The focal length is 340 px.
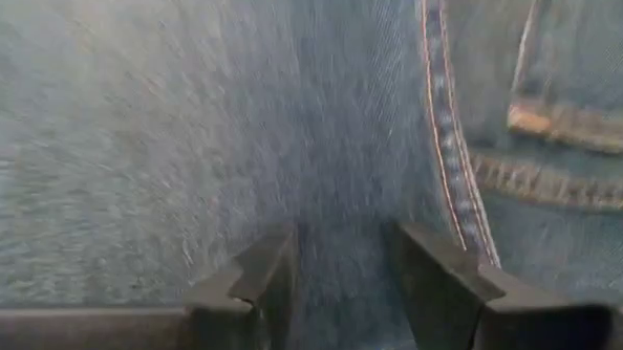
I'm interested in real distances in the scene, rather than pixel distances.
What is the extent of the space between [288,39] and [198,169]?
5.3 centimetres

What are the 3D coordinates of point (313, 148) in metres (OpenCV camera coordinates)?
(0.001, -0.009, 0.111)

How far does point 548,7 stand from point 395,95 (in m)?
0.059

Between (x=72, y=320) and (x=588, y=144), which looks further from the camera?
(x=588, y=144)

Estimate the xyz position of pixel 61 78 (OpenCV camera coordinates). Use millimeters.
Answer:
(-86, -33, 117)

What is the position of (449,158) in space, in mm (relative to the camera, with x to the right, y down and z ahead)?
(44, -5, 107)

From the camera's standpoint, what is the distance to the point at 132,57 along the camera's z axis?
0.117m

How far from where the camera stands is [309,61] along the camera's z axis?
0.113 metres

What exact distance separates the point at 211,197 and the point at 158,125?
0.100 feet

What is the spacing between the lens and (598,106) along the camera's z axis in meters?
0.105

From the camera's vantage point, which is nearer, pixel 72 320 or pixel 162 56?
pixel 72 320

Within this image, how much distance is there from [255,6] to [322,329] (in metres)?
0.108

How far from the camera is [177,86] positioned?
0.116m

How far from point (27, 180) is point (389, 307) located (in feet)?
0.419

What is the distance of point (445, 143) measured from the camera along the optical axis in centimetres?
10.8

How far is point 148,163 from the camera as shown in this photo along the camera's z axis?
11.5 cm

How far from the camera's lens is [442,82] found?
110mm

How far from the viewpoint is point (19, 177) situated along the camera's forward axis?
116 millimetres

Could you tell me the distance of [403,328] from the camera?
0.344ft

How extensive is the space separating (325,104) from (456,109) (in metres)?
0.042

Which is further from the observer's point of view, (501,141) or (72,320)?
(501,141)
